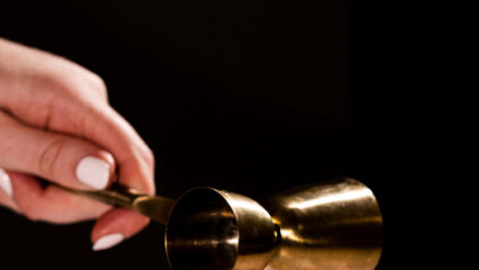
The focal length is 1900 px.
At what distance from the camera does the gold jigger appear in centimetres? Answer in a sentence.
The distance from the camera to the gold jigger is 69.6 centimetres.
